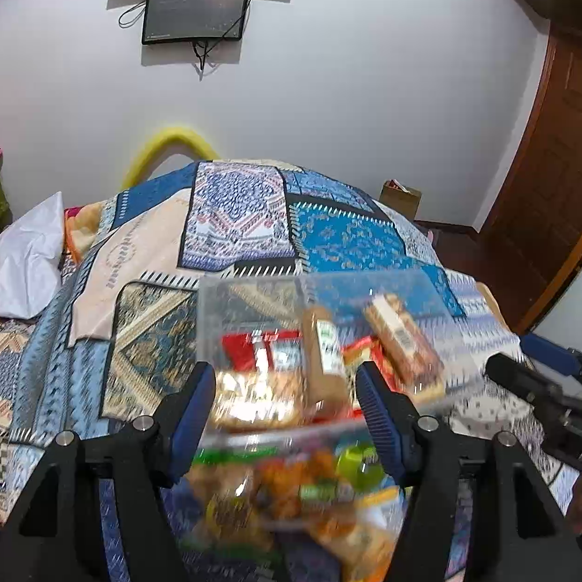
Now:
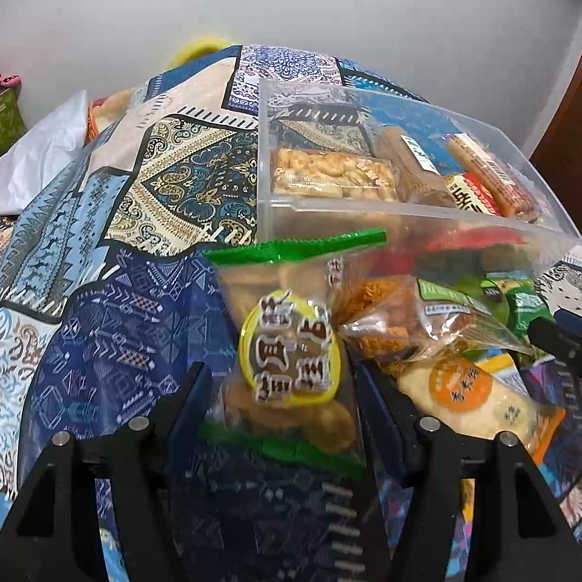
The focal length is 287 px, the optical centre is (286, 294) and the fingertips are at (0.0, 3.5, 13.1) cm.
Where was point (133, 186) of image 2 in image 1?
[113, 356]
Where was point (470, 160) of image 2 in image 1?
[380, 331]
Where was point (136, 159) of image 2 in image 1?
[112, 328]
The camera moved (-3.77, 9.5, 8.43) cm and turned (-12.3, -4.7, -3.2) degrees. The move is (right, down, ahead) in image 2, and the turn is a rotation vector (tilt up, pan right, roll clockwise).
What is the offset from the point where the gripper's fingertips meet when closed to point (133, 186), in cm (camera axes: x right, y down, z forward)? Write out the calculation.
Same point in image 1: (113, 356)
Lens distortion: too large to triangulate
Depth ≈ 21.5 cm
Right of the camera ≈ -13.6 cm
Down from the camera ≈ -9.6 cm
Offset = (right, down, depth) − fingertips = (-13.6, -9.6, 21.5) − (0.0, 3.5, 13.1) = (-13.6, -13.1, 8.4) cm
Would closing now pinch that exact spot? no
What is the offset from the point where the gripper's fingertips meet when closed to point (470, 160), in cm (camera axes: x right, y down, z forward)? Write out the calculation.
Same point in image 1: (380, 331)
Lens distortion: too large to triangulate
Depth ≈ 18.3 cm
Right of the camera ≈ 15.2 cm
Down from the camera ≈ -11.1 cm
Offset = (right, down, depth) − fingertips = (15.2, -11.1, 18.3) − (0.0, 3.5, 13.1) = (15.2, -14.6, 5.2) cm
Would closing now pinch that exact spot? no
